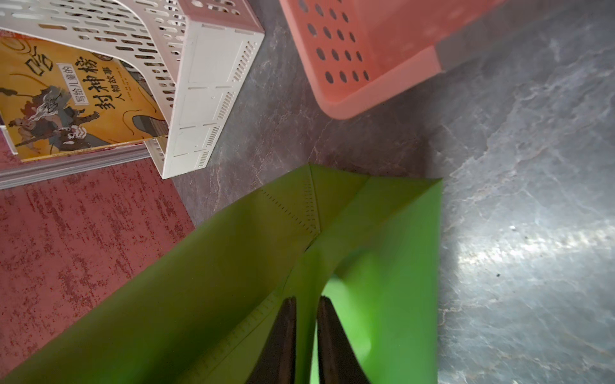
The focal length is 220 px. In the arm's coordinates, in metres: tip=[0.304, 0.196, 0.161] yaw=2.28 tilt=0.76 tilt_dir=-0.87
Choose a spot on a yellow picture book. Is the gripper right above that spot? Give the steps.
Yellow picture book: pixel (72, 99)
Going straight down, the gripper lands at: (420, 191)
Gap right in the image ≈ -0.369 m
Gap up in the image ≈ 0.061 m
Image right, in the arm's axes = (cos(yaw), sin(yaw)) = (cos(2.28), sin(2.28)) = (-0.651, 0.759)
Image up, in the arm's axes = (-sin(yaw), cos(yaw)) = (-0.759, -0.651)
Move = gap right × image right + gap up × image up = -0.369 × (-0.651, 0.759) + 0.061 × (-0.759, -0.651) = (0.194, -0.320) m
Target = tip + move = (0.304, 0.196) + (0.194, -0.320) = (0.498, -0.124) m
Length of the move = √(0.194² + (-0.320)²) = 0.374 m
Lined up (within 0.02 m)? 0.374 ≥ 0.02, so no
